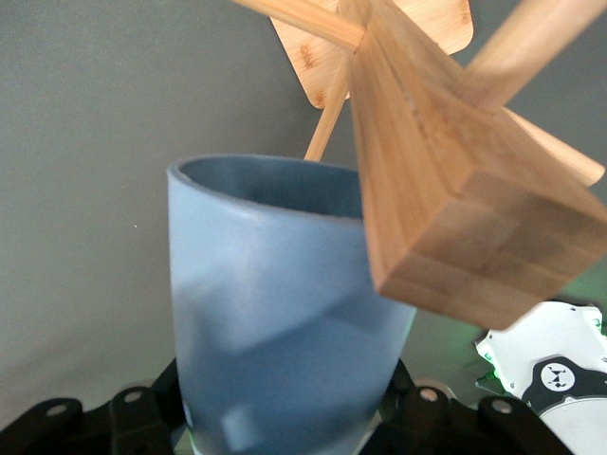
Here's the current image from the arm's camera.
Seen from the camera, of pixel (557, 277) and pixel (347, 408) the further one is pixel (347, 408).
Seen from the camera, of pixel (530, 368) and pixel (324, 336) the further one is pixel (530, 368).
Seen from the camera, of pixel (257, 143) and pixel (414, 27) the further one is pixel (257, 143).
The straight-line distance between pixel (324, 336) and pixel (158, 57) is 0.37 m.
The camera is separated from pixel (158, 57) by 0.36 m.
